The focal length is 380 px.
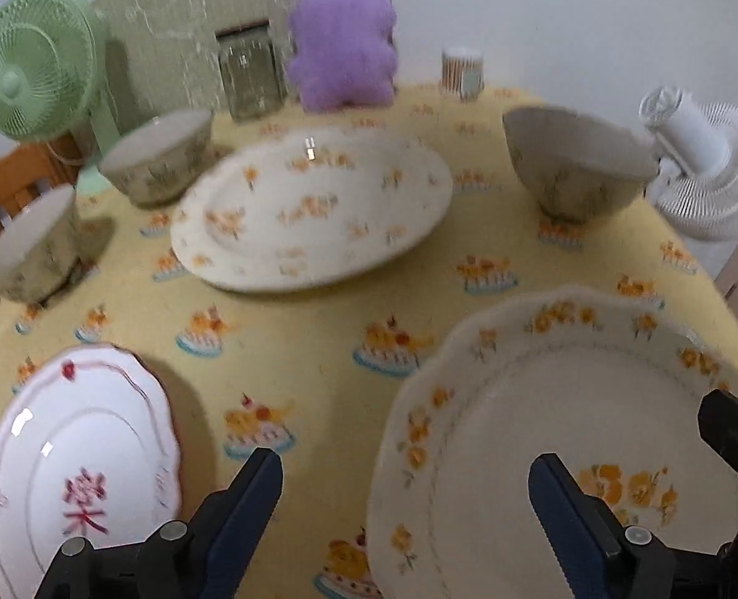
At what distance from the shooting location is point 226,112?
51.8 centimetres

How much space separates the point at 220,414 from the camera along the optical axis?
0.187 metres

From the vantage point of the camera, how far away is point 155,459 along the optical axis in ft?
0.481

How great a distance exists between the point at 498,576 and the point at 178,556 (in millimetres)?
123

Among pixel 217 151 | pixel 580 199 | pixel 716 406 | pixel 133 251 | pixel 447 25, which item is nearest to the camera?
pixel 716 406

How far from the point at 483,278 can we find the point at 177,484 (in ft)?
0.676

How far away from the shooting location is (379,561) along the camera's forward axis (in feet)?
0.353

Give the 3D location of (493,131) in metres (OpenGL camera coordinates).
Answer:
(0.136, 0.198, -0.394)

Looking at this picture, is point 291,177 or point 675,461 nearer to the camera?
point 675,461

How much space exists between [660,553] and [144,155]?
18.65 inches

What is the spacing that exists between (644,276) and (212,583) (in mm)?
307

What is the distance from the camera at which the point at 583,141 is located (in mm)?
279

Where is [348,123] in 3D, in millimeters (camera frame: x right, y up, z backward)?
(-28, 211, -423)

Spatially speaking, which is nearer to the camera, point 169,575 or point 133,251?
point 169,575

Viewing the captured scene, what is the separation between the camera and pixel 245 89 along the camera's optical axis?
17.15 inches

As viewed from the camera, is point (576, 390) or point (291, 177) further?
point (291, 177)

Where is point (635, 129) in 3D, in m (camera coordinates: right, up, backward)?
(0.520, 0.370, -0.584)

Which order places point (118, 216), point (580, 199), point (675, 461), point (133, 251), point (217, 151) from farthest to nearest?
point (217, 151), point (118, 216), point (133, 251), point (580, 199), point (675, 461)

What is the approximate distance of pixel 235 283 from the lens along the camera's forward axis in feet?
0.681

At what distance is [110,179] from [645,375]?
0.436 metres

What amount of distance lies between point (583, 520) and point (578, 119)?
33.0 centimetres

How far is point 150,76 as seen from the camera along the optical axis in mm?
464

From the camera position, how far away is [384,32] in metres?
0.406
